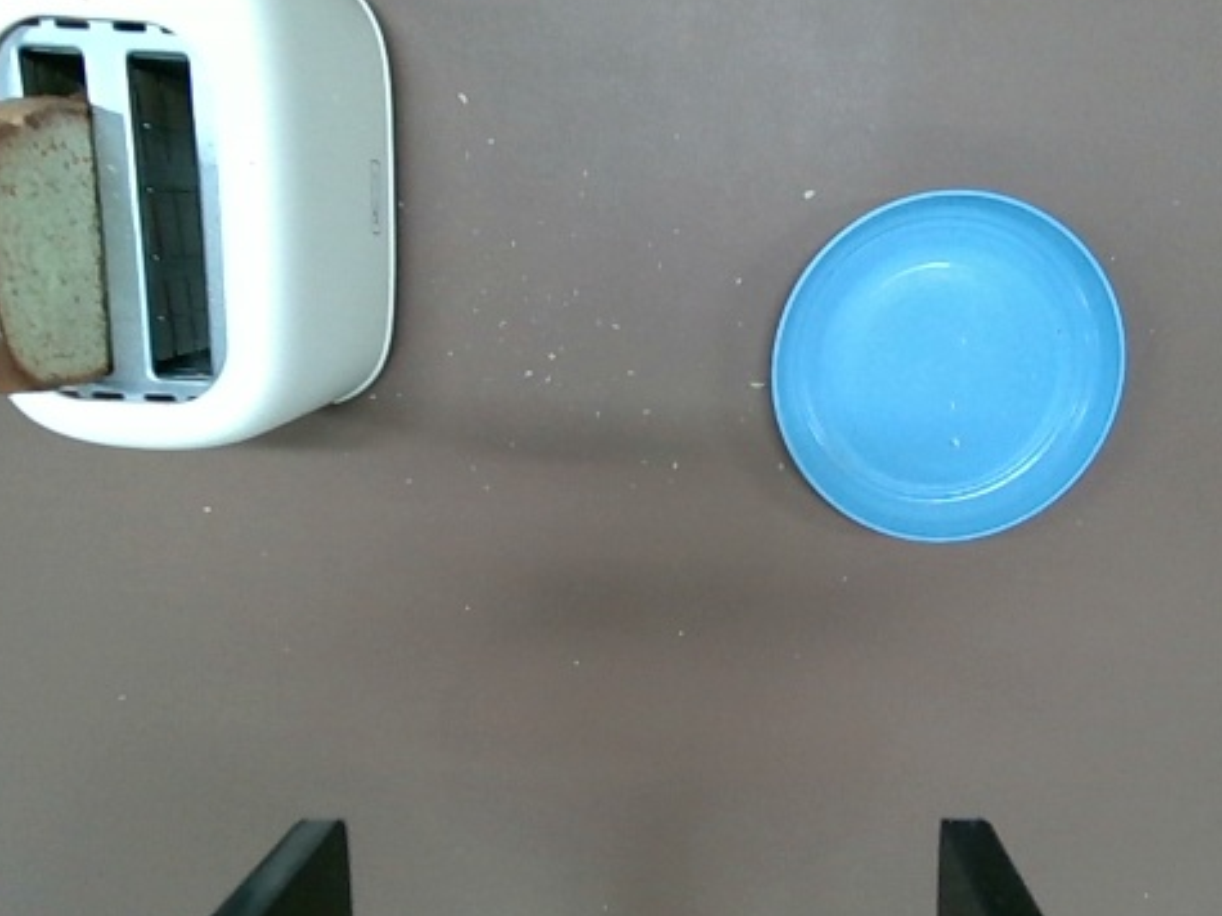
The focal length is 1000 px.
(1) A crop window starts centred on the image; to bring it closer to the blue plate seen at (950, 335), should it slide left or right?
Solution: Right.
(2) A hand reaching in from which edge of the photo is more likely to knock the toaster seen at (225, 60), right or left?
Solution: Left.
